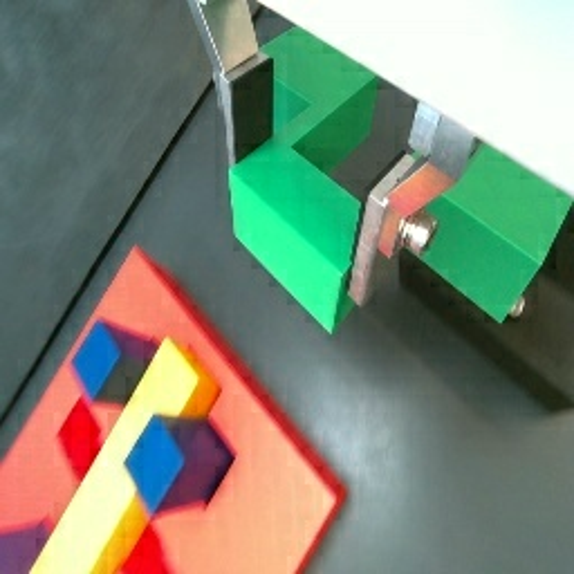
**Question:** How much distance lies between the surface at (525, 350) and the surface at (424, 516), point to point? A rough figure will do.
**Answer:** 11 cm

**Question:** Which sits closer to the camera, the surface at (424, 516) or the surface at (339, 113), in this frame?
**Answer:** the surface at (339, 113)

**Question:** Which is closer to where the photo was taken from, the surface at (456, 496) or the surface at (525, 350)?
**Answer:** the surface at (525, 350)

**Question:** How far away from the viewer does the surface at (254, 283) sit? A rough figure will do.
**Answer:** 33 cm

